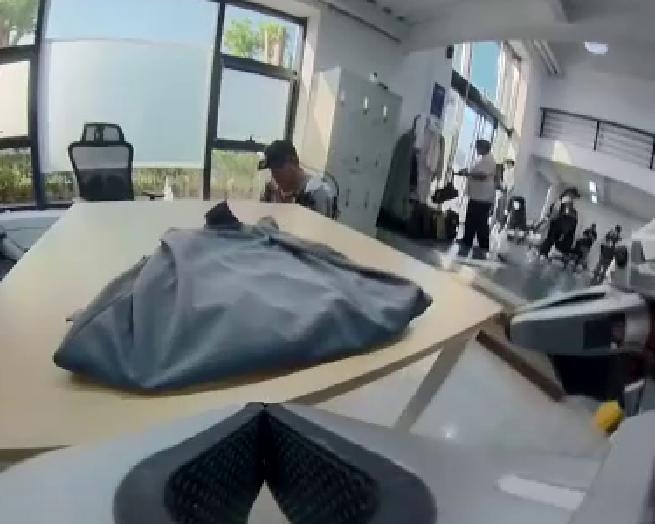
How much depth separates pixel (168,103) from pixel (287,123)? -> 0.75 metres.
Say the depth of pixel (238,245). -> 0.53 metres.
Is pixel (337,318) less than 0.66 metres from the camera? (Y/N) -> Y.
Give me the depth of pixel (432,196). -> 3.77 metres.
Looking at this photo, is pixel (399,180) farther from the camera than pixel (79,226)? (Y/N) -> Y.
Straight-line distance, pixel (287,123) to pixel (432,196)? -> 2.26 metres.
